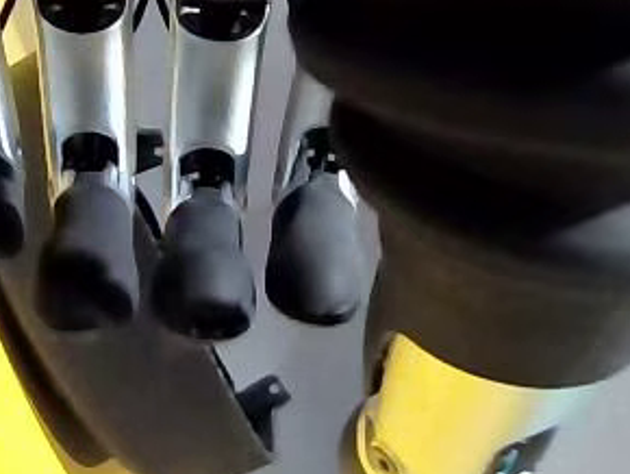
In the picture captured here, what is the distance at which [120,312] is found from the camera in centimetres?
11.4

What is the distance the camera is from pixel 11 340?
151mm

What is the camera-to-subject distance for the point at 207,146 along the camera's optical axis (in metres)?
0.129

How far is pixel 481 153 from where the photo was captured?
6.7 cm

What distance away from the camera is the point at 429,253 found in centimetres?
6.7

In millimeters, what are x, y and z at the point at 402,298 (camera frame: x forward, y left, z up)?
(74, -9, -7)

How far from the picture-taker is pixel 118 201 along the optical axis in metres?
0.123

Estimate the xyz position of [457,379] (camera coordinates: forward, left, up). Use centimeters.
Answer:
(7.8, -1.6, -1.7)

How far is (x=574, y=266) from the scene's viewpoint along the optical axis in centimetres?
6.8

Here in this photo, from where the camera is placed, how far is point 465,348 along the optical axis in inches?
2.87

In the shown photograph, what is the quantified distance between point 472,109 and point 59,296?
79 millimetres

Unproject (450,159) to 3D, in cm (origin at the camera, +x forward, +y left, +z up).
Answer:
(7.1, -1.4, 0.8)

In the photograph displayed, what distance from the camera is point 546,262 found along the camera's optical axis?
6.9cm
